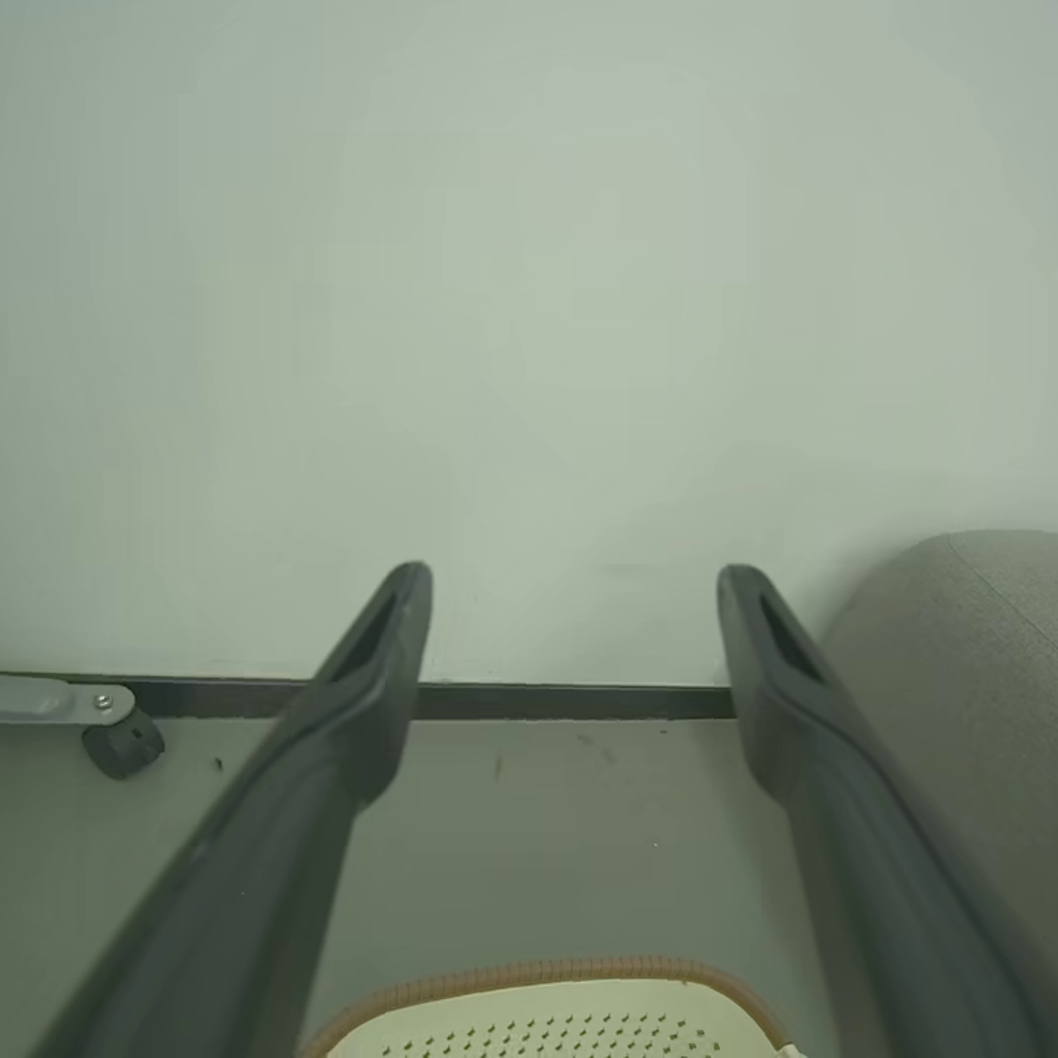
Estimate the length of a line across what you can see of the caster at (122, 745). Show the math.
True size ≈ 6.6 cm
Edge pixels: (91, 761), (157, 728)
Size in the image = √((157 - 91)² + (761 - 728)²) = 74 px
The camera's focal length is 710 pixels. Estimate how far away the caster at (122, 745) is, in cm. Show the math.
Depth = focal length · true size / size in the image = 710 · 6.6 / 74 = 63.3 cm
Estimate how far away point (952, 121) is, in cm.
53.0
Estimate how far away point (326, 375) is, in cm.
54.7
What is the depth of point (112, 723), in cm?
62.7
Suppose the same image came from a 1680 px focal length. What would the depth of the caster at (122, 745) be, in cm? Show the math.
Depth = focal length · true size / size in the image = 1680 · 6.6 / 74 = 149.8 cm
